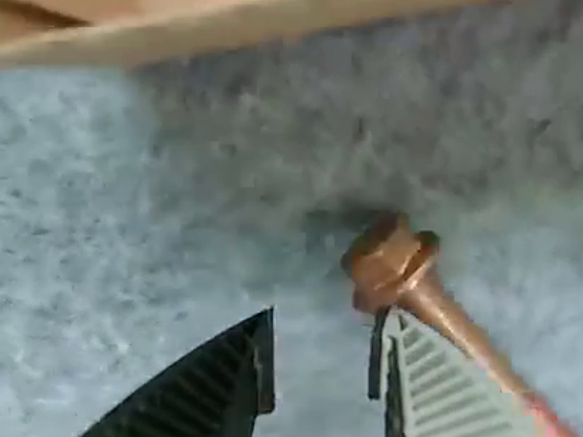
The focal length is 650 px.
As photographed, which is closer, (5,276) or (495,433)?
(495,433)

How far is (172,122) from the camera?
12.0cm

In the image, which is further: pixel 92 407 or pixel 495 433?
pixel 92 407

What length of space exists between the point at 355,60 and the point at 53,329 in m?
0.078

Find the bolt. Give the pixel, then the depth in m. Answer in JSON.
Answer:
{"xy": [399, 264], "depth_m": 0.116}

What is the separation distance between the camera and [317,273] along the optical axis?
12.5 cm

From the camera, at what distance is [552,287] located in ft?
0.407

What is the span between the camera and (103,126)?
0.121 meters

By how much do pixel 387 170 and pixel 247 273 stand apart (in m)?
0.033

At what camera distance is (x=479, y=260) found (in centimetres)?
12.3

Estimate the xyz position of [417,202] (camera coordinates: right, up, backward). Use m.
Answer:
(0.024, 0.003, -0.121)

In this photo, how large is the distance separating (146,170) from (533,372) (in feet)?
0.278

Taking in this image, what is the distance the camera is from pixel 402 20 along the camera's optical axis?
0.115 metres

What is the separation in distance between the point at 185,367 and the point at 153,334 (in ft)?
0.079

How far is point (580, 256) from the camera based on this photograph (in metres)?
0.122

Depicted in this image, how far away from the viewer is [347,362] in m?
0.129

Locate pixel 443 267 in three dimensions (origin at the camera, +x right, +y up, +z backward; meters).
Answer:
(0.029, -0.009, -0.124)
